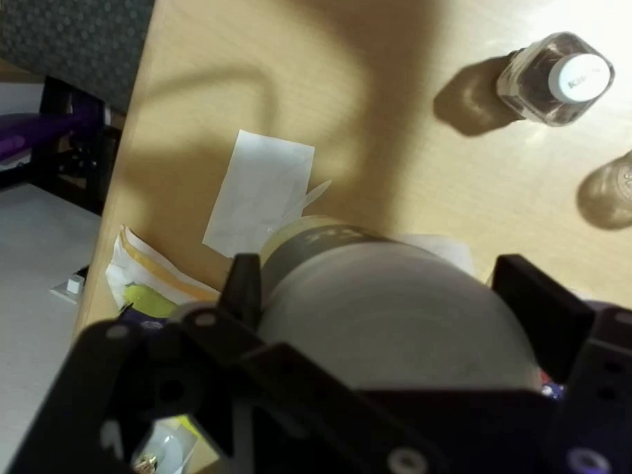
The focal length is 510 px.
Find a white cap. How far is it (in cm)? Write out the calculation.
Position in the image: (581, 71)
Edge pixels: (579, 54), (579, 102)
Span in pixels = 102 - 54 = 48 px
Physical span ~ 3.0 cm
Distance = focal length * physical span / span in pixels = 510 * 3.0 / 48 = 31.9 cm
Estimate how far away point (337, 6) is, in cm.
56.8
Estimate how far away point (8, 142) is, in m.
1.233
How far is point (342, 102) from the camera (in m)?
0.586
